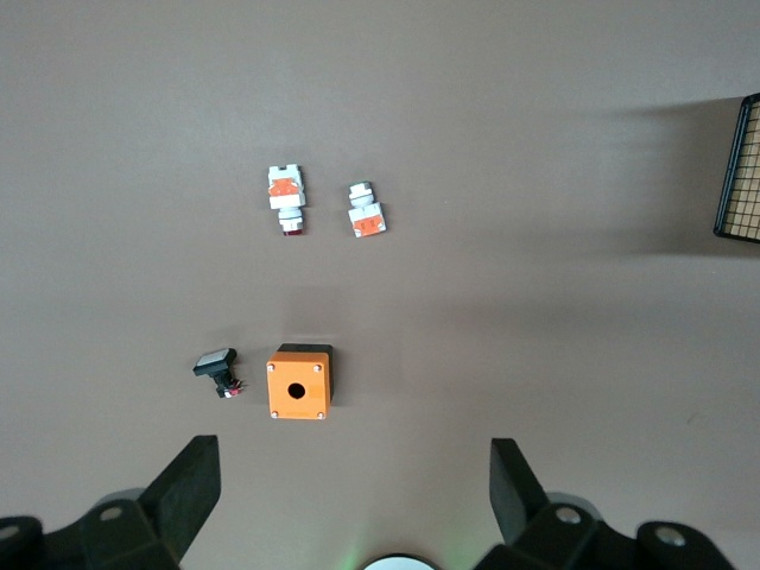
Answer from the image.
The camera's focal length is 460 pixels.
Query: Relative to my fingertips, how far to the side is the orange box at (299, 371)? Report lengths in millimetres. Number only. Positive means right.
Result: -93
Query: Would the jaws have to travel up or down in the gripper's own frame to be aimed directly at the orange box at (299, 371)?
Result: down
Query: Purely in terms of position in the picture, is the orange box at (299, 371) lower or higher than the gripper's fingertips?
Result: higher
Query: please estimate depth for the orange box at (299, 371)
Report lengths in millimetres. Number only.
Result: 564
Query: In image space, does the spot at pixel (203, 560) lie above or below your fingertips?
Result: below
